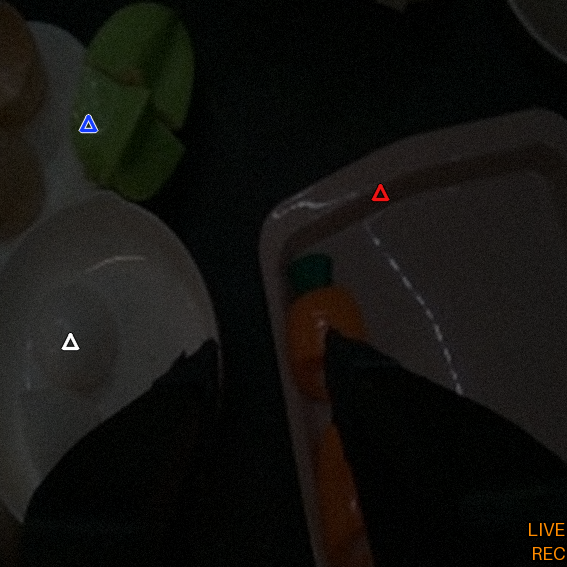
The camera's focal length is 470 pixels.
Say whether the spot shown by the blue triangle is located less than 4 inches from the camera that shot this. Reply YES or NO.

NO.

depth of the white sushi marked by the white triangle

~8.9 inches.

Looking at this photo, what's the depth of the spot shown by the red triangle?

~9.4 inches.

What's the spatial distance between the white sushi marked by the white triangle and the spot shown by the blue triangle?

~3.2 inches.

